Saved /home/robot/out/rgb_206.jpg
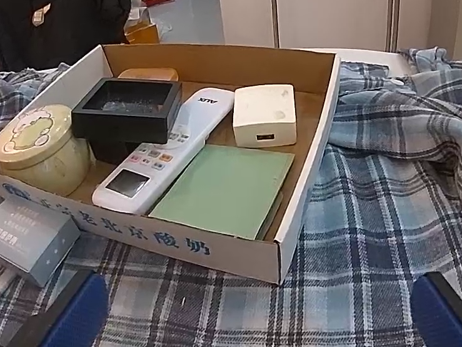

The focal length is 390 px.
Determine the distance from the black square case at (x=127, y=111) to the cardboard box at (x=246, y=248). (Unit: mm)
About 144 mm, straight-line.
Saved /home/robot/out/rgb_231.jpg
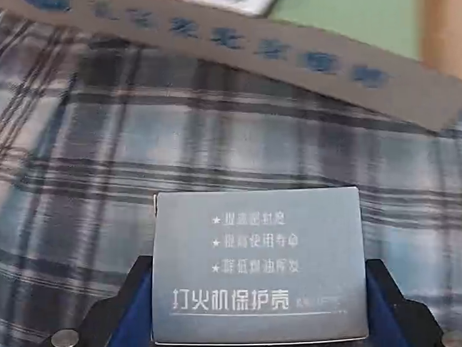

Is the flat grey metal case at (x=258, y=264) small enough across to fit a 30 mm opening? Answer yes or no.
no
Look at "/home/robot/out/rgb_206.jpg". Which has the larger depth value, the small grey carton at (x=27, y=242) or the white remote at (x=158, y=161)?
I'd go with the white remote.
